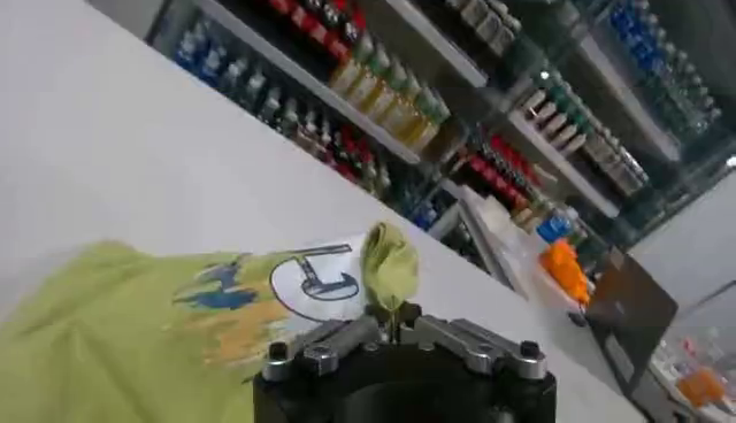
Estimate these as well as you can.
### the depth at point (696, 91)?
~1.51 meters

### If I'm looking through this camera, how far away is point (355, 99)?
~1.29 meters

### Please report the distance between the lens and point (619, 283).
~1.02 meters

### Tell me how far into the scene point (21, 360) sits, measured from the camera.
~0.19 meters

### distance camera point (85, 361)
~0.20 meters

